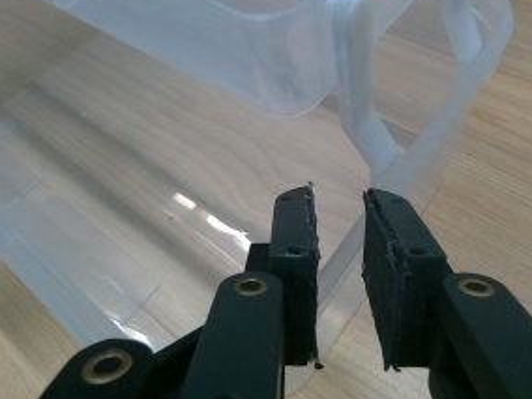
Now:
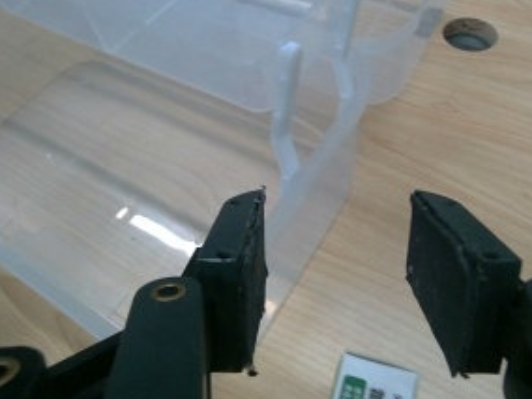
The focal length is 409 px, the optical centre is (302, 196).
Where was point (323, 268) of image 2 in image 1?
hidden
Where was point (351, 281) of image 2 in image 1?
hidden
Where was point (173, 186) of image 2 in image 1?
[225, 155]
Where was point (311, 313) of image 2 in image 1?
hidden
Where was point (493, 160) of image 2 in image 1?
out of view
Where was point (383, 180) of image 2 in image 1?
[488, 165]
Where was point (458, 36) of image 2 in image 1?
out of view
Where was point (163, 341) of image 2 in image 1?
on the gripper
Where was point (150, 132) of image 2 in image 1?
[202, 91]
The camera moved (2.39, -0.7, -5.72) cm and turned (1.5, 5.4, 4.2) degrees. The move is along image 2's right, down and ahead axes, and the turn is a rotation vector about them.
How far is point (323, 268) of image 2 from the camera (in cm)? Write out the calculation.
Same point in image 1: hidden, so can't triangulate
Depth ~ 26.8 cm
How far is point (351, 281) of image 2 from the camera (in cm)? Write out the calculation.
Same point in image 1: hidden, so can't triangulate
Depth ~ 26.1 cm
